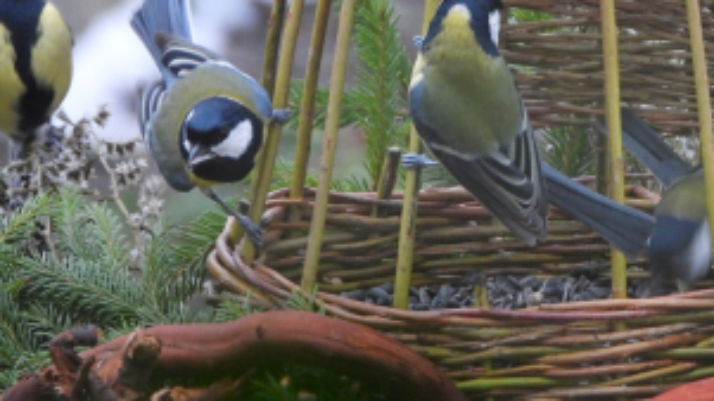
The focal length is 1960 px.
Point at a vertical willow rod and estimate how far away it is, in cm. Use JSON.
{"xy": [606, 22], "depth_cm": 82.7}
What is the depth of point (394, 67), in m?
1.003
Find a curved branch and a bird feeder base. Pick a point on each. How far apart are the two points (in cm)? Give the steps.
Curved branch: at (236, 359), depth ~ 77.4 cm
Bird feeder base: at (494, 335), depth ~ 81.3 cm
Offset in the image plane ~ 10.2 cm
Depth offset = 81.3 - 77.4 = 3.9 cm
Total distance = sqrt(offset in the image plane**2 + depth offset**2) = sqrt(10.2**2 + 3.9**2) = 10.9 cm
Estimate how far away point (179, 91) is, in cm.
112.1
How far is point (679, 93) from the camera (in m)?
0.959
